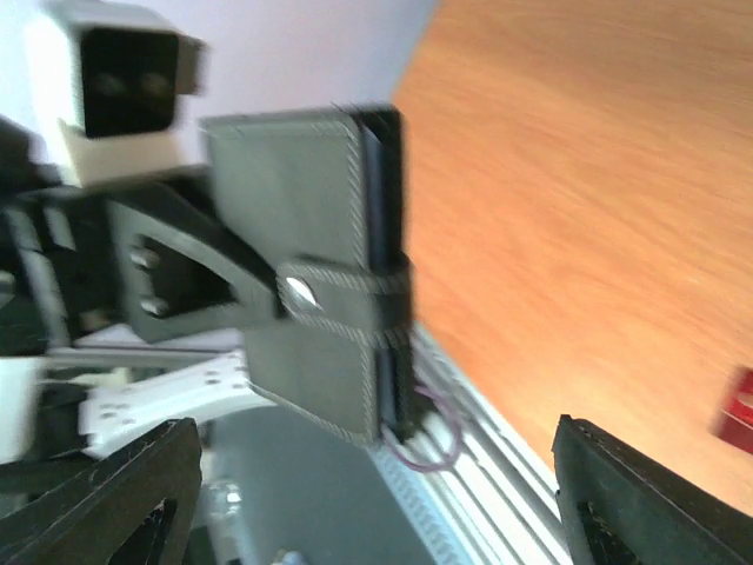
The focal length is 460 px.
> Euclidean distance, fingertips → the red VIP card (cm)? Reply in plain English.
The gap is 33.9 cm.
